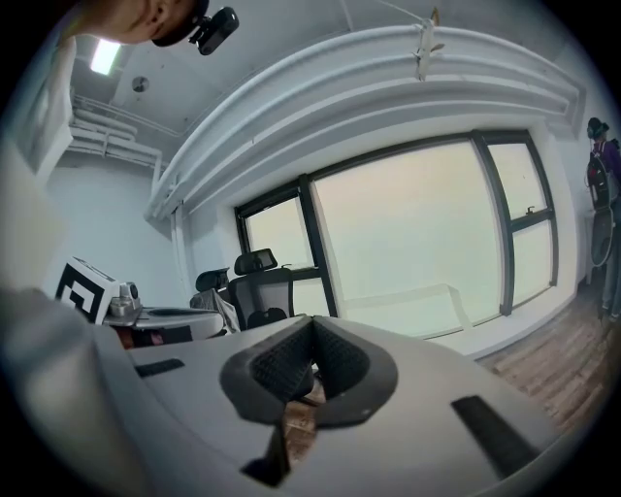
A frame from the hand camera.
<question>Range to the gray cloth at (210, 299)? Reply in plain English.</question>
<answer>Roughly 985 millimeters from the viewpoint.</answer>
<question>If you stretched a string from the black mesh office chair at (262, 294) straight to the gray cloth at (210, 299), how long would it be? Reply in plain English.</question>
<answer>Close to 437 millimeters.</answer>
